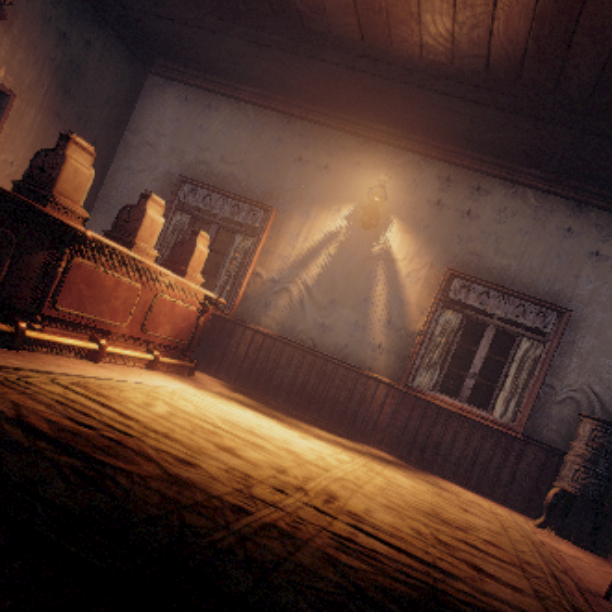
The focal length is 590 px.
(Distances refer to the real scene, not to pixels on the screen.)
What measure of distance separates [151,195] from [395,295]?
3503 millimetres

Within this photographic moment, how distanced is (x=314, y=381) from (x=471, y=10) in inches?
176

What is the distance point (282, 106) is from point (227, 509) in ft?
23.4

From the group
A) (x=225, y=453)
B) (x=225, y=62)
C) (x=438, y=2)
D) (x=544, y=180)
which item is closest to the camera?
(x=225, y=453)

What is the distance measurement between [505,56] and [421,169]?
2398mm

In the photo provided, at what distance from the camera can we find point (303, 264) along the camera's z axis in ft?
26.5

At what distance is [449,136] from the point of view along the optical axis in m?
7.59

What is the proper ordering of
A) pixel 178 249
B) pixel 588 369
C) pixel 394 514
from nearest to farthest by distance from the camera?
pixel 394 514
pixel 178 249
pixel 588 369

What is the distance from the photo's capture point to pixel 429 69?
633 centimetres

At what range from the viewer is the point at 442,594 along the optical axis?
2.37m

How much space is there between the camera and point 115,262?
16.6 ft

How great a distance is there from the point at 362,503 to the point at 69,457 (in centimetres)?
194

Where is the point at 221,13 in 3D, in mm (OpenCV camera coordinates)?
(-959, -3264, 6978)

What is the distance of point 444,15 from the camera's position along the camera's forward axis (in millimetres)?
5422

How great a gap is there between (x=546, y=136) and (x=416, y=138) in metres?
1.78

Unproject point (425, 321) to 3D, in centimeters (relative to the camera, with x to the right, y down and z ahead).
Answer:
(150, 22, 749)

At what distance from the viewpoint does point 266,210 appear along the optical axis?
8259mm

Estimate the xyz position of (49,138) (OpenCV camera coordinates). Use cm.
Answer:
(-329, -211, 775)

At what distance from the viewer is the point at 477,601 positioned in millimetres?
2484

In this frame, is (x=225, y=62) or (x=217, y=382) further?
(x=225, y=62)

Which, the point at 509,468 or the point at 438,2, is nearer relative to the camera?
the point at 438,2

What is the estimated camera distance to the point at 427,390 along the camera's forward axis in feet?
24.2

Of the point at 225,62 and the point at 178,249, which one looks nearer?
the point at 178,249
